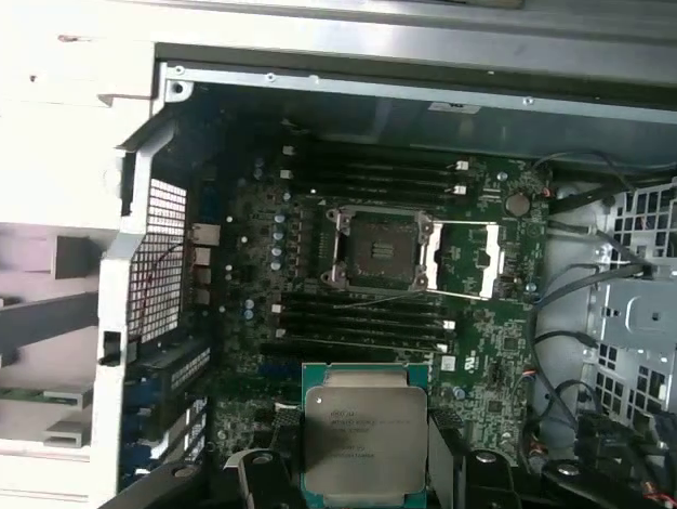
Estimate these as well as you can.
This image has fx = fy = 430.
real distance the empty socket at column 381, row 249 to the cpu at column 364, row 441: 24.9cm
the cpu at column 364, row 441 camera distance: 14.3cm
the empty socket at column 381, row 249 depth: 38.1cm
Euclidean distance pixel column 560, row 214 to pixel column 623, row 184: 5.5cm
d(pixel column 548, row 129, pixel column 282, row 449): 27.5cm
